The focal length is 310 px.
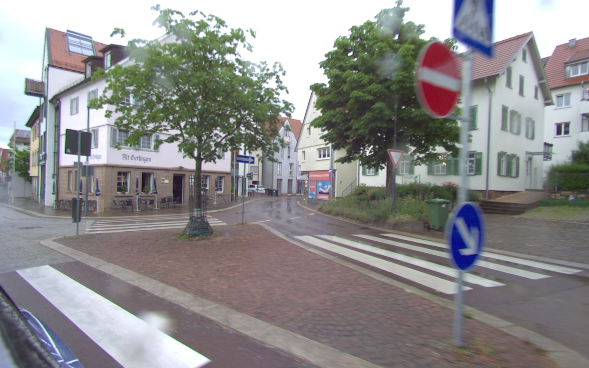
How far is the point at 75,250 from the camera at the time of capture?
7.80 m

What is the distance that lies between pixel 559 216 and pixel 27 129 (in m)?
57.9

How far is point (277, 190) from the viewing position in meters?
52.6

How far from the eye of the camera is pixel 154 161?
21491 millimetres

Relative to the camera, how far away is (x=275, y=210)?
5163 cm

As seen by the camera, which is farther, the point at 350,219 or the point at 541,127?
the point at 541,127

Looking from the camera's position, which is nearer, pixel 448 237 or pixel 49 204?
pixel 448 237

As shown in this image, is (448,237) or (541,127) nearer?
(448,237)

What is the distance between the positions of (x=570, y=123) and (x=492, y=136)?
17.7 meters

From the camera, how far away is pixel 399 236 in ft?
36.4

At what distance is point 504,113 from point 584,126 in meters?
15.7

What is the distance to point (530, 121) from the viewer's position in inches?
837

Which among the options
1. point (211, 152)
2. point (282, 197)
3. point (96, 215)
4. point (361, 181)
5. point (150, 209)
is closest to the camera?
point (211, 152)

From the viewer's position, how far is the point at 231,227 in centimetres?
1233

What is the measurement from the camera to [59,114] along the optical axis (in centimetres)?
2406

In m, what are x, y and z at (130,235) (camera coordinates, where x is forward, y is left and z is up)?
(10.41, 5.42, -1.76)

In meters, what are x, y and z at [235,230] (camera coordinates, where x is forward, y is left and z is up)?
(11.15, 1.97, -1.68)

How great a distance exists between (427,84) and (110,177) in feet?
68.4

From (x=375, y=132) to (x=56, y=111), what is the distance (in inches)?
1077

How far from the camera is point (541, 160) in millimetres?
22388

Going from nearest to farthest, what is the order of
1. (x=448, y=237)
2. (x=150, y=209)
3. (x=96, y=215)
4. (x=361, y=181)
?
(x=448, y=237), (x=96, y=215), (x=150, y=209), (x=361, y=181)

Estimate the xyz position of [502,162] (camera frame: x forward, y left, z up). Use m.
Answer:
(18.58, -12.93, 1.23)

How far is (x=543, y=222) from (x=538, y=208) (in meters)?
4.99
